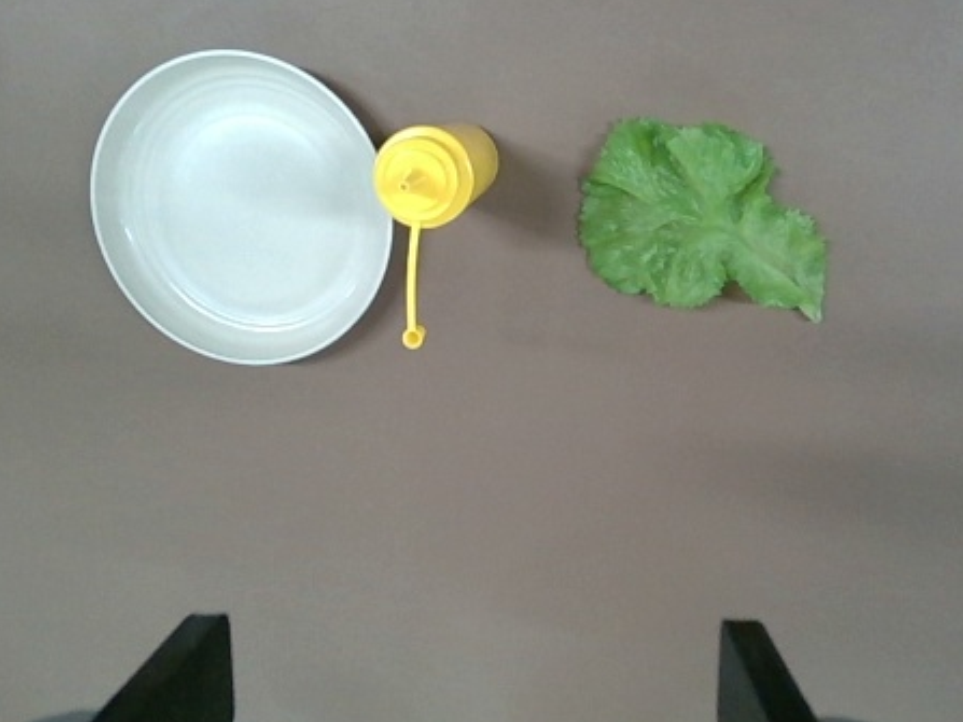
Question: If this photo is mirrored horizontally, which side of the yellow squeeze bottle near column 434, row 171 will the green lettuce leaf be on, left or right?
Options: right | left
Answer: left

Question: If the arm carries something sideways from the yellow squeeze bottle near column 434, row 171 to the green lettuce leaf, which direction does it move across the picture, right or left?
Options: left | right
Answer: right

